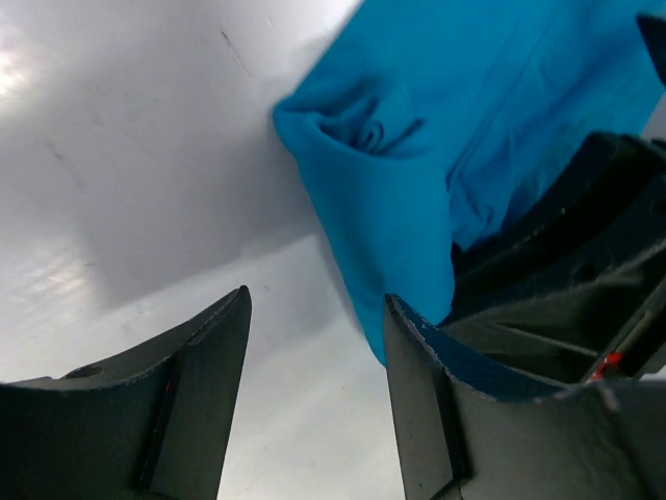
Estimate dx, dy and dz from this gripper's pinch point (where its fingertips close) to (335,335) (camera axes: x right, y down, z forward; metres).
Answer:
(0.008, 0.026, 0.065)

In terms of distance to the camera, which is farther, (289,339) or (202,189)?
(289,339)

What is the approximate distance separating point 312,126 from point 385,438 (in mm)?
225

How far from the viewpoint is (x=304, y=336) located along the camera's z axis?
204mm

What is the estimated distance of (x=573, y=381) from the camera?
185mm

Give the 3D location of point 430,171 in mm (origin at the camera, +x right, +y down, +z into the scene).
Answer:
(36, -30, 148)

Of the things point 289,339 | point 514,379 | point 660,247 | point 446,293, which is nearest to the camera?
point 514,379

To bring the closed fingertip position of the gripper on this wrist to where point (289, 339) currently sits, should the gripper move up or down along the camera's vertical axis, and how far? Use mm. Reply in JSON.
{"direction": "down", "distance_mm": 25}

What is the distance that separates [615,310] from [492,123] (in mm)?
101

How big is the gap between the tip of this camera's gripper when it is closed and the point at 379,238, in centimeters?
3.3

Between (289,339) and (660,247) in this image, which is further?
(289,339)

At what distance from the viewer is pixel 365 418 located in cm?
25.9

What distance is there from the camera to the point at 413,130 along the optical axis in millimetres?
159

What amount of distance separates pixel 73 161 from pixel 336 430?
0.203m

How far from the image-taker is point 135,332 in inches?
6.23

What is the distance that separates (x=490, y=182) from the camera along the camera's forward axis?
20.6cm

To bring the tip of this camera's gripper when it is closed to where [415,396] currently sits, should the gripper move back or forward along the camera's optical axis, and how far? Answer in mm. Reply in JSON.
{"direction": "back", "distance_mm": 58}

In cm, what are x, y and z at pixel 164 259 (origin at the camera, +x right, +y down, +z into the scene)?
(-6.2, 0.3, 15.2)

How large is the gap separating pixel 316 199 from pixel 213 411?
8.3 centimetres

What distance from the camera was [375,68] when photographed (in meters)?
0.159

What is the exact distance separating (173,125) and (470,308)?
0.138 m

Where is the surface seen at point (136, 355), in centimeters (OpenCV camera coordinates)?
(-4.1, 2.2, 8.6)

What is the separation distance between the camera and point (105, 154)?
0.129m

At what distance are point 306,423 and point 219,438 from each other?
0.424 feet

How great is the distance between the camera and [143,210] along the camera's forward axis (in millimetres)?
142

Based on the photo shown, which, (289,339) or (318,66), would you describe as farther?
(289,339)

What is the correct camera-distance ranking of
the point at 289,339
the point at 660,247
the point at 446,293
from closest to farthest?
the point at 660,247
the point at 446,293
the point at 289,339
